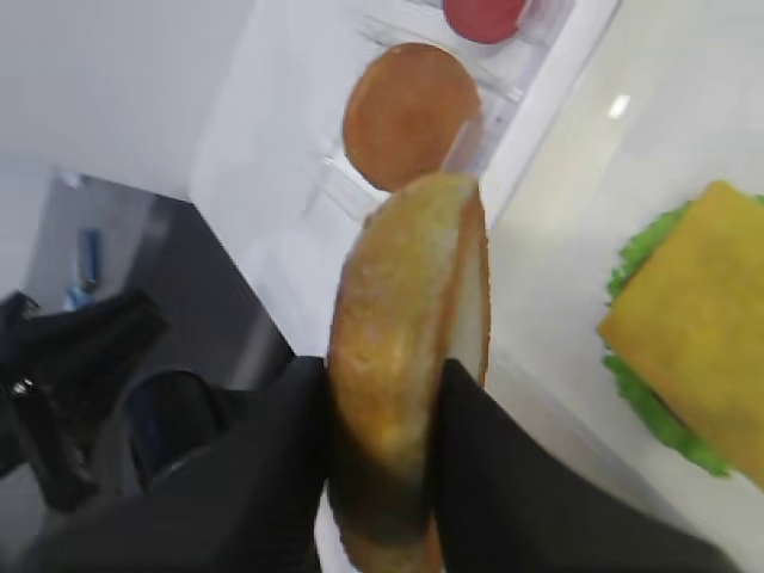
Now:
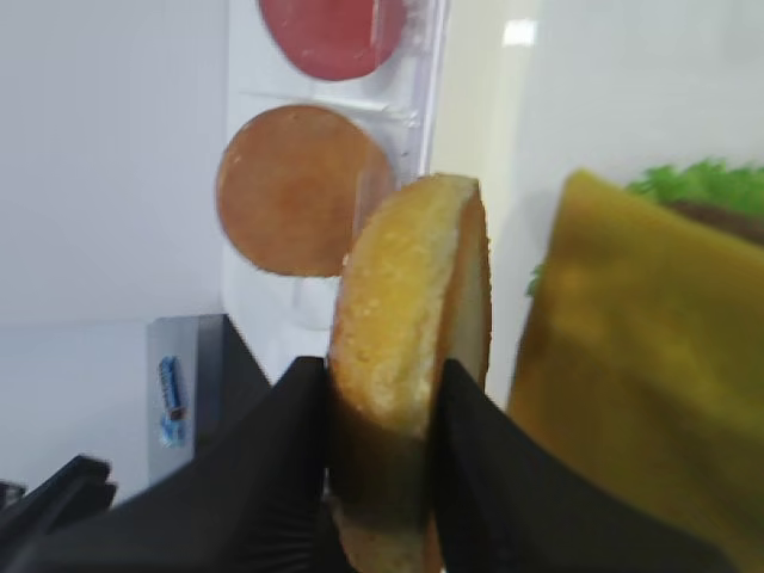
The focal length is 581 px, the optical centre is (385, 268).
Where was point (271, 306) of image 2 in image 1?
[268, 209]
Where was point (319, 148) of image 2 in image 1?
[442, 90]
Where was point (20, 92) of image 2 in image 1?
out of view
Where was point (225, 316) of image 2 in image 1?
[190, 206]
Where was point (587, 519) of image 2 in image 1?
on the gripper
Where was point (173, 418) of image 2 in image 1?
[86, 289]
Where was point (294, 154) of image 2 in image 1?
[423, 88]
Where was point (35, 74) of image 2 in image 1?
out of view
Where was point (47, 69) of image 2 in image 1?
out of view
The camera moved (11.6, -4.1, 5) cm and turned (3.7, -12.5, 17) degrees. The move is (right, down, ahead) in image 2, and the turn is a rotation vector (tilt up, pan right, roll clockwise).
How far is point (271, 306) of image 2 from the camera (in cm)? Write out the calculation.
In image 1: (268, 209)
Lens distortion: small
Without the rotation = (268, 209) rotated by (-3.7, 12.5, -17) degrees = (388, 265)
Parallax in x = 388 − 271 = 117 px
Pixels from centre = 388 − 385 = 3 px
Depth = (focal length × move right − pixels from centre × move ahead) ÷ parallax = (581 × 11.6 − 3 × 5) ÷ 117 = (6739.6 − 15) ÷ 117 = 6724.6 ÷ 117 = 57.5 cm
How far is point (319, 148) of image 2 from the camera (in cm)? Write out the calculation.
In image 1: (442, 90)
Lens distortion: small
Without the rotation = (442, 90) rotated by (-3.7, 12.5, -17) degrees = (519, 96)
Parallax in x = 519 − 319 = 200 px
Pixels from centre = 519 − 385 = 134 px
Depth = (focal length × move right − pixels from centre × move ahead) ÷ parallax = (581 × 11.6 − 134 × 5) ÷ 200 = (6739.6 − 670) ÷ 200 = 6069.6 ÷ 200 = 30.3 cm
